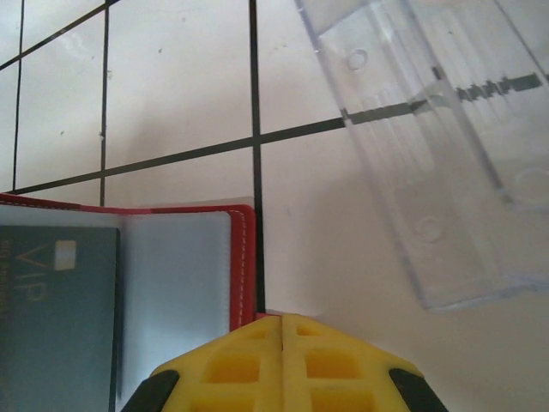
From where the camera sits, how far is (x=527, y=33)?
9.3 centimetres

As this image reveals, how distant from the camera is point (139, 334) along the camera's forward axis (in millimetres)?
147

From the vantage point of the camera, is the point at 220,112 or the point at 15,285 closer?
the point at 15,285

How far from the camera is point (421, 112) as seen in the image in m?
0.106

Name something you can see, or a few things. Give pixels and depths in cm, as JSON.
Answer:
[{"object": "dark grey VIP card", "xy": [51, 318], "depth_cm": 12.3}]

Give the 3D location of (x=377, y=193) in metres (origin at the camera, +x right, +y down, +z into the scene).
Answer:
(0.034, -0.005, 0.111)

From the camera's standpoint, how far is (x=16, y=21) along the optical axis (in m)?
0.250

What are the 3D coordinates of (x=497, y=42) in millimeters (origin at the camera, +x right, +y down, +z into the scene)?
(64, -48, 97)

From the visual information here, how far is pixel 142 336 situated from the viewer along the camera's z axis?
0.146 metres

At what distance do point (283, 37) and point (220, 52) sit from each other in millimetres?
31

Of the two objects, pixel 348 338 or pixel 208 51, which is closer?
pixel 348 338

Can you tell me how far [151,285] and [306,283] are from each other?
6.9 cm

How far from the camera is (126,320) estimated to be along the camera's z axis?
0.151 metres

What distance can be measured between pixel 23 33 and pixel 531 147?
0.314 m

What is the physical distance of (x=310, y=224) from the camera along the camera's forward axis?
121 millimetres

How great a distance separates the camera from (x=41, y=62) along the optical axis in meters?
0.228

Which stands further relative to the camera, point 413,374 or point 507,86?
point 507,86
